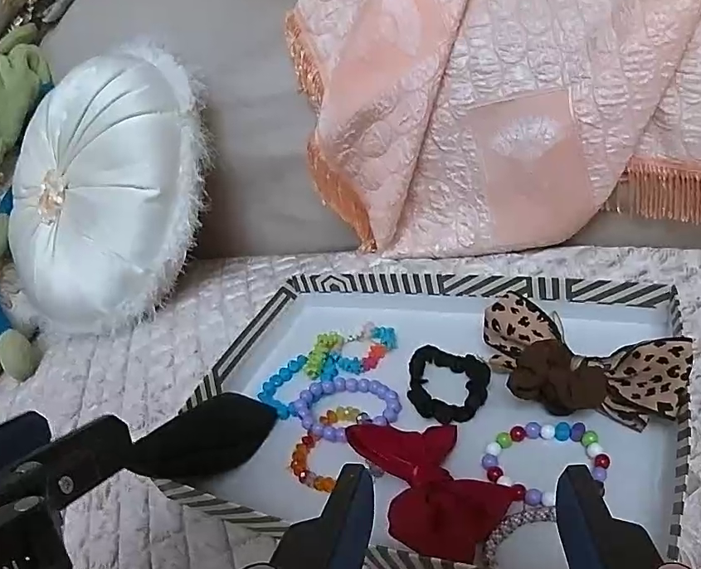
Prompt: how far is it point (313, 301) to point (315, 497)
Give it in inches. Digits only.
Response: 8.4

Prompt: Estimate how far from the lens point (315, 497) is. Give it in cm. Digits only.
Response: 29.5

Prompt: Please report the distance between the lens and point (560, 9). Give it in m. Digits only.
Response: 0.378

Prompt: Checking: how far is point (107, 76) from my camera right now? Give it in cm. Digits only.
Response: 55.8

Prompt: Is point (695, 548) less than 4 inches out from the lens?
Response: nope

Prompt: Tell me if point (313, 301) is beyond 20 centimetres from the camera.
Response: yep

